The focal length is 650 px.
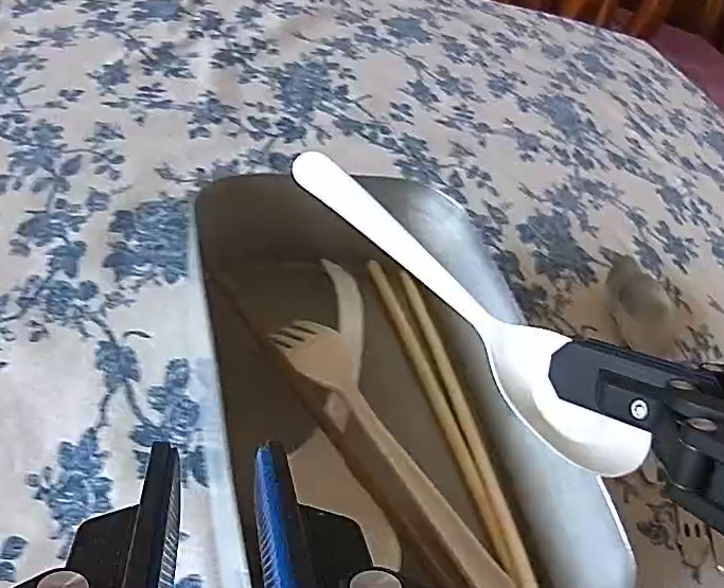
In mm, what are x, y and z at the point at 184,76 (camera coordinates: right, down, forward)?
(-120, -155, 431)

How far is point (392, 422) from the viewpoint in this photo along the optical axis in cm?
26.5

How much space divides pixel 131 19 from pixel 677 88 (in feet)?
2.07

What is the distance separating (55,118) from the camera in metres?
0.36

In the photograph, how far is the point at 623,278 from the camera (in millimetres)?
350

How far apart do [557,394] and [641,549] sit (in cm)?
11.3

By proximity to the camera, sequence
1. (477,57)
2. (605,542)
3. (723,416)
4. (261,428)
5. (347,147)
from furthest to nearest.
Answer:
(477,57), (347,147), (261,428), (605,542), (723,416)

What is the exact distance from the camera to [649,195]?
477mm

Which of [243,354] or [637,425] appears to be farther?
[243,354]

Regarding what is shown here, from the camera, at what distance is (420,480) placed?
23.3 cm

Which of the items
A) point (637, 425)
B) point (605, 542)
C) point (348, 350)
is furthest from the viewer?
point (348, 350)

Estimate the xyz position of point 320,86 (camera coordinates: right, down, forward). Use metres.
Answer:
(-0.026, -0.151, 0.460)

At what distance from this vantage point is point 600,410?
189 mm

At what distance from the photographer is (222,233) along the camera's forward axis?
274 mm

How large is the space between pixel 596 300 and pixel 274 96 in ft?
0.82

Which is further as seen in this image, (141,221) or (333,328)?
(141,221)

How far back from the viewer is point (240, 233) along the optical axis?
0.28 m

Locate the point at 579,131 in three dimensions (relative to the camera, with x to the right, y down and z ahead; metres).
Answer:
(0.190, -0.135, 0.524)

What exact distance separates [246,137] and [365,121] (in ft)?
0.29

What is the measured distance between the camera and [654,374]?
0.579ft

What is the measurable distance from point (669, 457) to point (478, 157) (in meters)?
0.31

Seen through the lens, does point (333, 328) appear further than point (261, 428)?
Yes

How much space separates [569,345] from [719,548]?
0.529 feet
